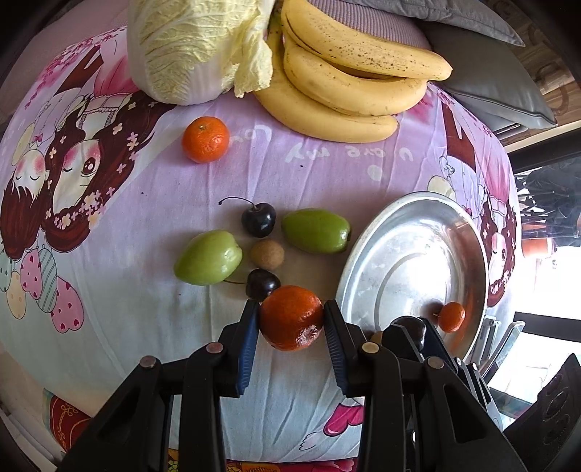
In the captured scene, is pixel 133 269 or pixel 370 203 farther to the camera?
pixel 370 203

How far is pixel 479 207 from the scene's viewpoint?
244mm

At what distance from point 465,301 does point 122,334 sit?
405mm

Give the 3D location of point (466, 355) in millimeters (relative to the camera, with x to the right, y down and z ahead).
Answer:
(234, 140, 200)

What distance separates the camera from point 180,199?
173 mm

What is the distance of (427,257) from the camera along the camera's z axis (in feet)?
0.73

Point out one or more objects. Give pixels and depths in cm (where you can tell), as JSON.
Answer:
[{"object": "cabbage", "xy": [196, 47]}, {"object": "round cloth-covered table", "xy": [108, 309], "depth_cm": 15.4}, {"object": "steel bowl", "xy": [367, 261], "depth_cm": 20.3}, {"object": "orange tangerine", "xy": [291, 317], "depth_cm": 10.7}, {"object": "brown longan", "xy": [267, 254], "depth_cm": 17.2}]

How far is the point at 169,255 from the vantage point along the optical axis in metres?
0.17

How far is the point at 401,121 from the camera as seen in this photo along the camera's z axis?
223mm

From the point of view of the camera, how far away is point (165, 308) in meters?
0.17

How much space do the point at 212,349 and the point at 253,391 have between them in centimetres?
14.0

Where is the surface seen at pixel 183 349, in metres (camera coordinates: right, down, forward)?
(-0.095, 0.090, 0.169)

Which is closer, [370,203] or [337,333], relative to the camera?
[337,333]

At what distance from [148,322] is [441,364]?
21.2cm

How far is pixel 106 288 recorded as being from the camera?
0.15 meters

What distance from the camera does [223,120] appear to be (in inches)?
7.07

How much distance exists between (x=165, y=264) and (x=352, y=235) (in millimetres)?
169

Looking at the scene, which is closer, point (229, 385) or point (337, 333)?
point (229, 385)
